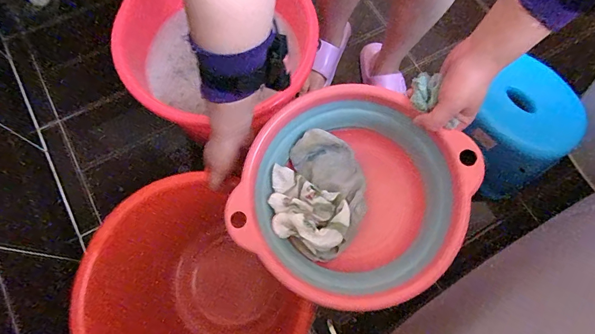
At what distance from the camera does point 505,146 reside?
2.605ft

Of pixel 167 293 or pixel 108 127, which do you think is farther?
pixel 108 127

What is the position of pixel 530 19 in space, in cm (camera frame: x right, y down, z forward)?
(22.5, -14.2, 34.8)

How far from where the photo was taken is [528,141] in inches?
30.67

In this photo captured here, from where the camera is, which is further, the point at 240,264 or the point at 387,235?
the point at 240,264

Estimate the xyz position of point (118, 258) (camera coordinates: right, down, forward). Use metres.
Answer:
(-0.266, 0.136, 0.539)

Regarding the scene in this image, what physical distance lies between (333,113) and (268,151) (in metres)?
0.101

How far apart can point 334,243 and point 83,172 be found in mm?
699

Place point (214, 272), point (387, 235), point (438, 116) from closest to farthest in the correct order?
point (438, 116)
point (387, 235)
point (214, 272)

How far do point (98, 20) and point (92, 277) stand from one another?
974mm

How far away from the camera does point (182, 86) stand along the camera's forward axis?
0.707 meters

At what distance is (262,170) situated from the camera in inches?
19.00

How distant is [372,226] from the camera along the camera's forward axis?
533 millimetres

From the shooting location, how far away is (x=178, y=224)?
0.572 metres

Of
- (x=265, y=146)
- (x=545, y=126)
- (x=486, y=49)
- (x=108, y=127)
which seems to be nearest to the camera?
(x=486, y=49)

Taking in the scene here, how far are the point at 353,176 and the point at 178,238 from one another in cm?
29.2

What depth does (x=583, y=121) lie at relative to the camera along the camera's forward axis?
740 mm

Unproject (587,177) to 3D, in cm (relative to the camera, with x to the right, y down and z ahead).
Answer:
(61.2, 2.2, 76.2)

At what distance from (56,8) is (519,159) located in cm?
127.5

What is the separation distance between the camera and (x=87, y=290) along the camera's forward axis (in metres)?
0.516

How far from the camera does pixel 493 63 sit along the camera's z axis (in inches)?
15.02

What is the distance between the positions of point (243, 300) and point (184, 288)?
93 millimetres

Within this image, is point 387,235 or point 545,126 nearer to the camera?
point 387,235
